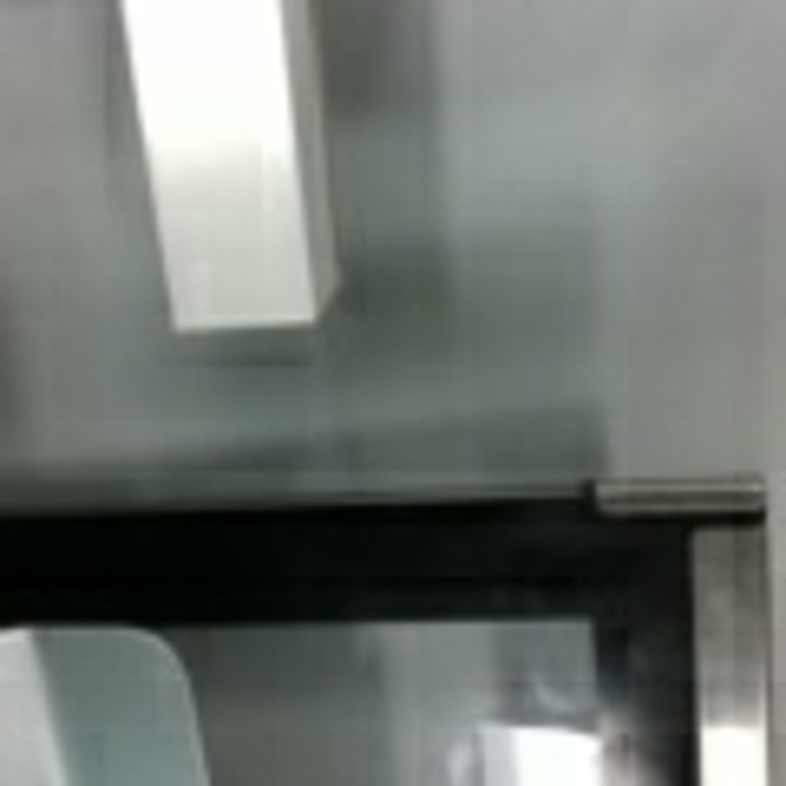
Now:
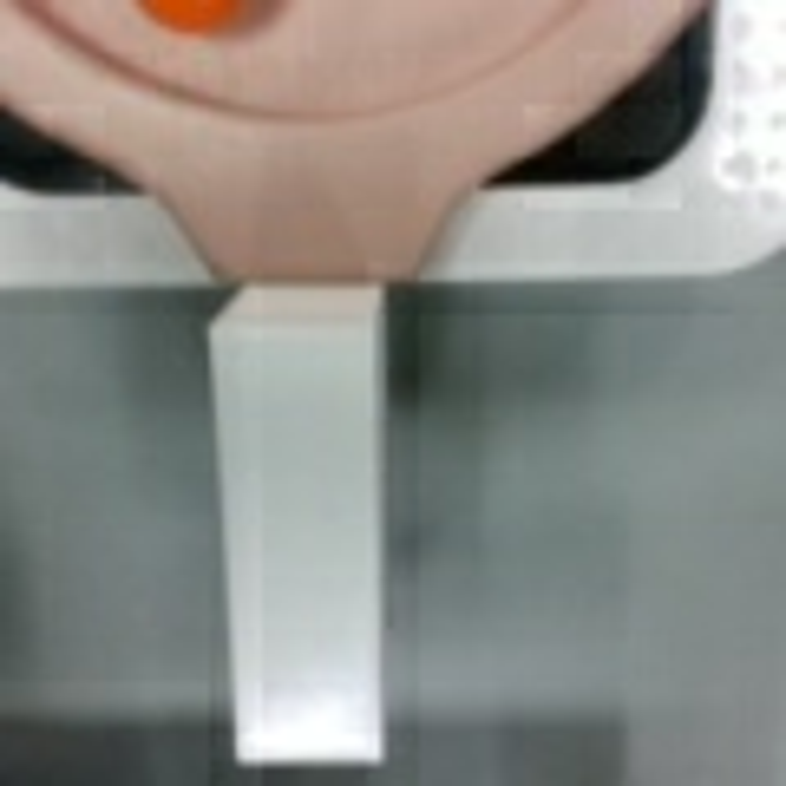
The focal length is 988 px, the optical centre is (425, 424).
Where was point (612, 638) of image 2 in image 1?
[588, 353]
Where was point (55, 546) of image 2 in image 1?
[31, 291]
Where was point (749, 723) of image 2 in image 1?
[733, 432]
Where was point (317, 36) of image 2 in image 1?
out of view
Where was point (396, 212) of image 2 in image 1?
out of view
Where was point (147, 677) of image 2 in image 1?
[132, 423]
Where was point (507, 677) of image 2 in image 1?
[487, 403]
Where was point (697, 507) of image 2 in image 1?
[664, 204]
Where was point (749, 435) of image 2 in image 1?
[713, 120]
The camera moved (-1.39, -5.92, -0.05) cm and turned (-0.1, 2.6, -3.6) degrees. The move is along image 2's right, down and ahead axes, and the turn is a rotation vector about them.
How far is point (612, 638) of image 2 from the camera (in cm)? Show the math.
In image 1: (588, 353)
Lens distortion: small
Without the rotation = (588, 353) rotated by (0.1, -2.6, 3.6) degrees = (546, 361)
Parallax in y = 361 − 638 = -277 px
Pixels from centre = 361 − 424 = -63 px
Depth = (focal length × move down − pixels from centre × move ahead) / parallax = (988 × (-5.92) − (-63) × (-0.05)) / (-277) = (-5848.96 − 3.15) / (-277) = -5852.11 / (-277) = 21.1 cm
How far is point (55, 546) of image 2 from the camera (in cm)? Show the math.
In image 1: (31, 291)
Lens distortion: small
Without the rotation = (31, 291) rotated by (0.1, -2.6, 3.6) degrees = (-13, 260)
Parallax in y = 260 − 546 = -286 px
Pixels from centre = 260 − 424 = -164 px
Depth = (focal length × move down − pixels from centre × move ahead) / parallax = (988 × (-5.92) − (-164) × (-0.05)) / (-286) = (-5848.96 − 8.2) / (-286) = -5857.16 / (-286) = 20.5 cm
